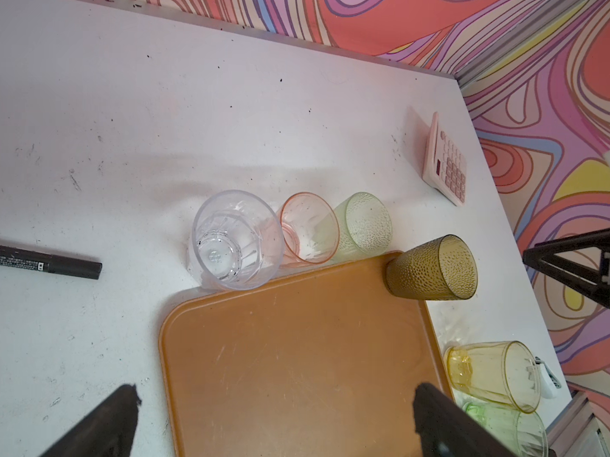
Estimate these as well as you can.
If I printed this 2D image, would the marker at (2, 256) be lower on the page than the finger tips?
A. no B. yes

A

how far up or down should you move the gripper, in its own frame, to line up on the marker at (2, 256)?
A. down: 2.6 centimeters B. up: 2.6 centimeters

A

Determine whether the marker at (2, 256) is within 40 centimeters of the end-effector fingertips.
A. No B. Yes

B

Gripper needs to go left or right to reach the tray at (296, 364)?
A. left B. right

B

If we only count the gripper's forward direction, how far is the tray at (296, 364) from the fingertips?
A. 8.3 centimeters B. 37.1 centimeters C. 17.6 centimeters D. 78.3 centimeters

C

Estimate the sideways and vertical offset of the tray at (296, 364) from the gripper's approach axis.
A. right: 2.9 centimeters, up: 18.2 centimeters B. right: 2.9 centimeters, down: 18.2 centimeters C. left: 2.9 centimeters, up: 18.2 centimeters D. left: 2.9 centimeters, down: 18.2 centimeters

B

